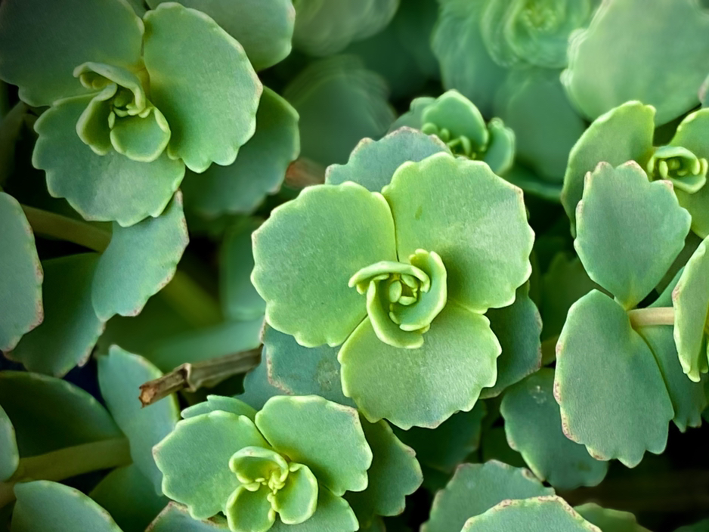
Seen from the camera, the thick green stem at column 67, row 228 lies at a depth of 17 cm.
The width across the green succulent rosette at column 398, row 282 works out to 4 cm.
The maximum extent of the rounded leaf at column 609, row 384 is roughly 2 cm.
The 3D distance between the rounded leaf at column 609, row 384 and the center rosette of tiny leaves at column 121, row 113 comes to 7 cm.
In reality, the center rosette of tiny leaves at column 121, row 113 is 1 cm wide.
